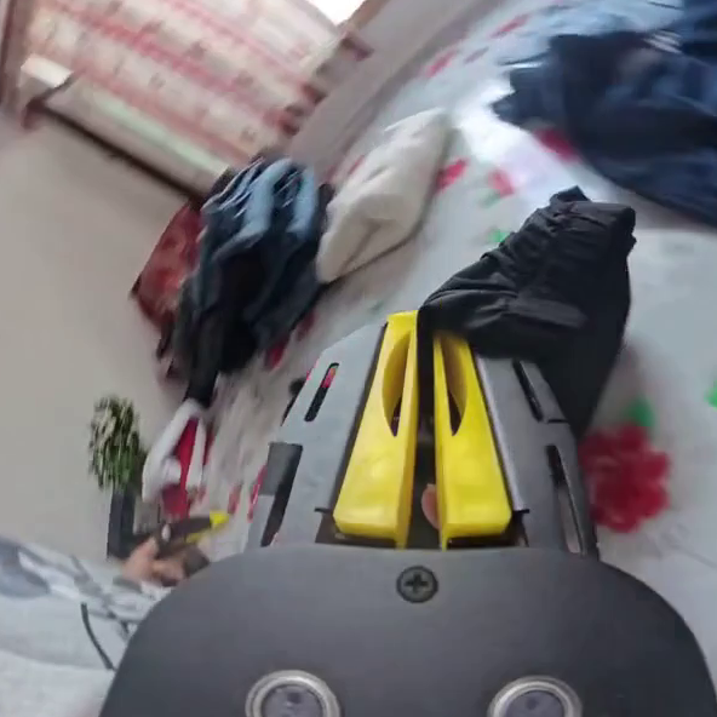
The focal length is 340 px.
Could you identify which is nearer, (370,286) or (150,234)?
(370,286)

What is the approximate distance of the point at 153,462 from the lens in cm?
107.4

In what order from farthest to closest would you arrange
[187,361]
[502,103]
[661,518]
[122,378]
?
[122,378] > [187,361] > [502,103] > [661,518]

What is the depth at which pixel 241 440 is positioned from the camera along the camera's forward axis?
3.052ft

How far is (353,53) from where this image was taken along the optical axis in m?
1.184

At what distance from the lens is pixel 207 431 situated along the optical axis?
4.206 ft

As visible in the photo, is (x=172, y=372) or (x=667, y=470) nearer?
(x=667, y=470)

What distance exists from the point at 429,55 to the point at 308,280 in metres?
1.291

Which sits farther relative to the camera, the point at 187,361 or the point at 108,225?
the point at 108,225

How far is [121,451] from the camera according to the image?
4.275ft

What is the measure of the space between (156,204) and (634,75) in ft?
8.165

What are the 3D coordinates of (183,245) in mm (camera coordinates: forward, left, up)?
(1602, 931, 563)

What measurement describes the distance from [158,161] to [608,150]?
2.206 m

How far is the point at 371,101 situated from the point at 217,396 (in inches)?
62.37

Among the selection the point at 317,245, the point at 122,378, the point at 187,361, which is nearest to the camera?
the point at 317,245

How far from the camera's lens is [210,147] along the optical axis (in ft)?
5.155

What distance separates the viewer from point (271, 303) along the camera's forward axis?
0.865 metres

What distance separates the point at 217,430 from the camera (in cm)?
119.1

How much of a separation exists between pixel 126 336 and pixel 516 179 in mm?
2004

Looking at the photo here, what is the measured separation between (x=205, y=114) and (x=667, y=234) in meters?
2.004

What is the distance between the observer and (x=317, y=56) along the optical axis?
1.191 meters

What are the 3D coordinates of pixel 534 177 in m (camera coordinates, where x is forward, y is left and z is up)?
(0.382, -0.239, 0.246)

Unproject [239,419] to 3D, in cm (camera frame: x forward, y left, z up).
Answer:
(102.8, 37.1, -19.3)
